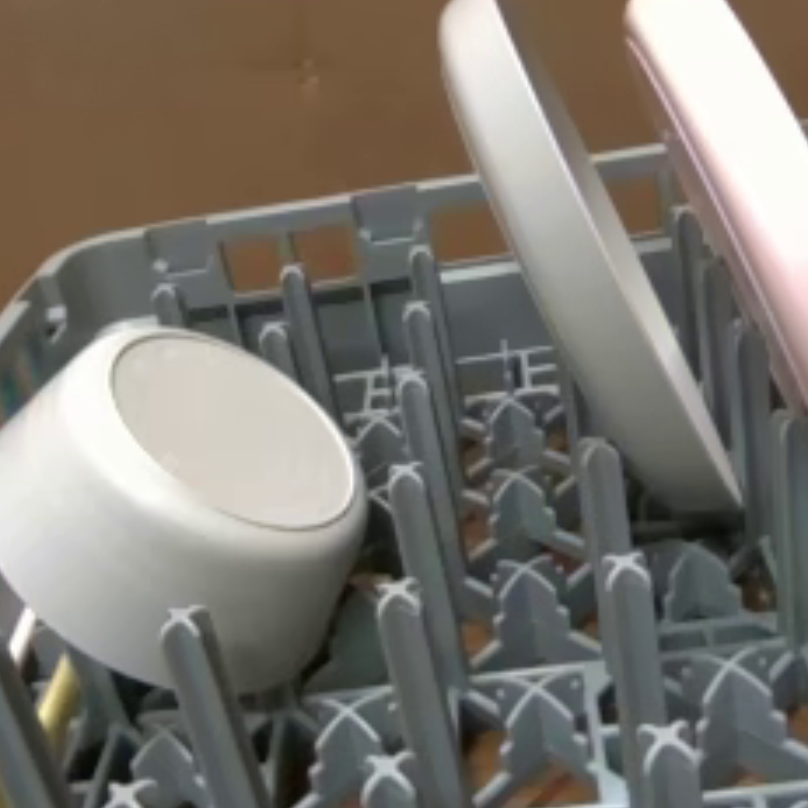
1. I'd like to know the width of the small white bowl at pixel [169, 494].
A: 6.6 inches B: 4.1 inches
B
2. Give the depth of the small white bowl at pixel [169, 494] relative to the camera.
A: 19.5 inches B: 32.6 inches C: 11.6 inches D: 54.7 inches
C
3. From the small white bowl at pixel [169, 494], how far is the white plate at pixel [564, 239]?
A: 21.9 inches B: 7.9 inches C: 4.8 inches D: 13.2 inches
C
